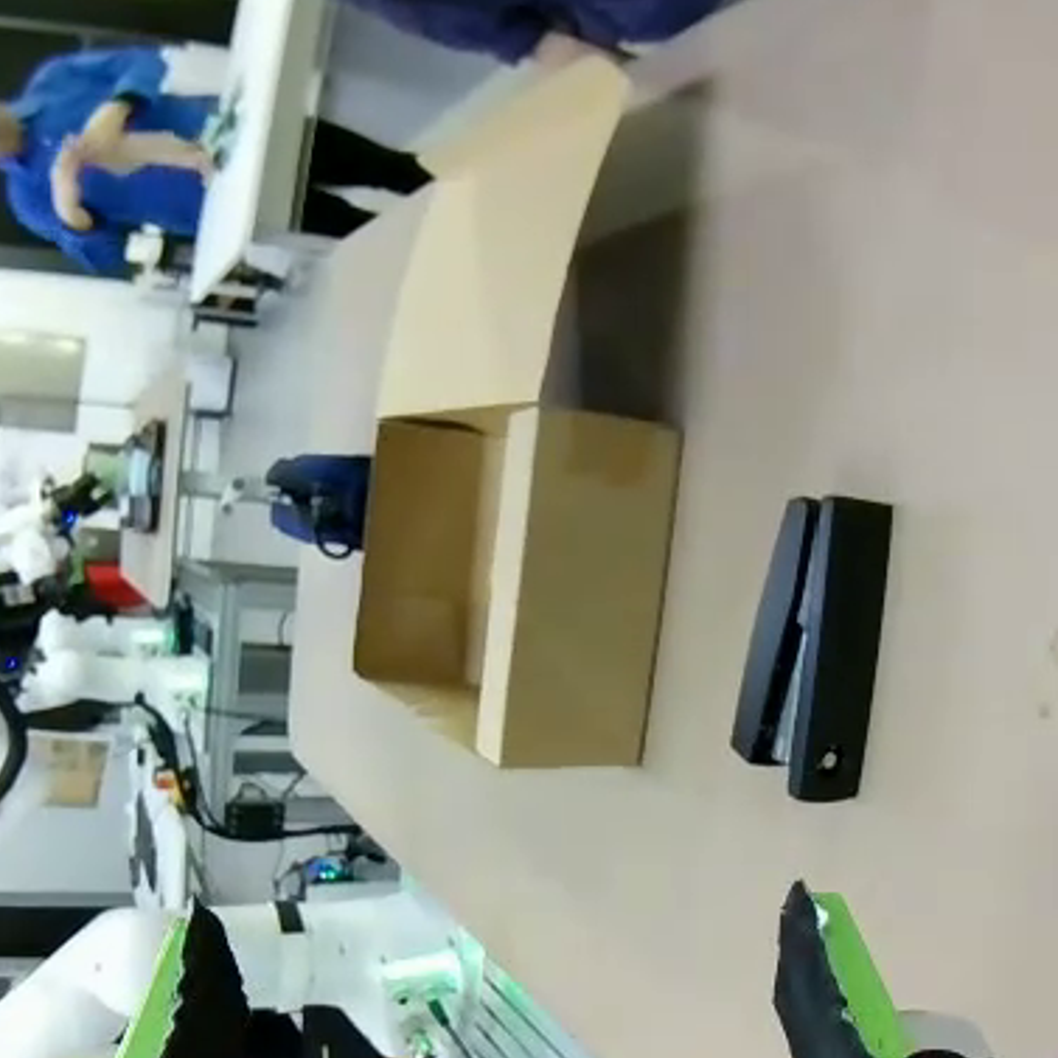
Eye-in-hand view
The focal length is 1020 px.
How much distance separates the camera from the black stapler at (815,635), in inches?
15.1 in

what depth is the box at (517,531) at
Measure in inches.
19.4 in

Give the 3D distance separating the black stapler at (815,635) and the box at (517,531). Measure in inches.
6.5 in

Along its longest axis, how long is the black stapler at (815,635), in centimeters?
11.7 cm

